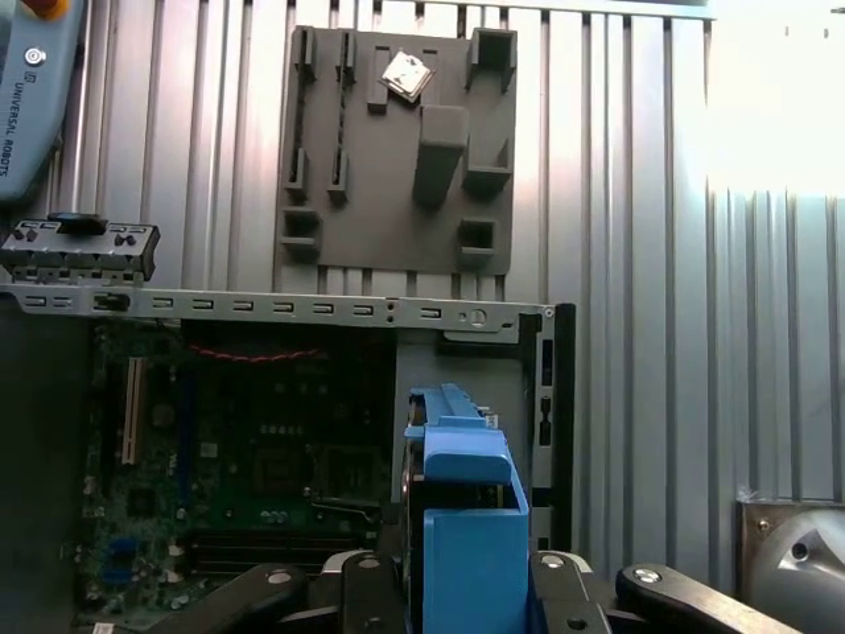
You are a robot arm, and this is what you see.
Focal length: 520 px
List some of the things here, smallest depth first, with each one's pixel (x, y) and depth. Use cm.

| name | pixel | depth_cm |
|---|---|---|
| green motherboard | [214, 452] | 43.0 |
| silver metal block | [791, 571] | 43.5 |
| silver cpu chip | [405, 74] | 46.1 |

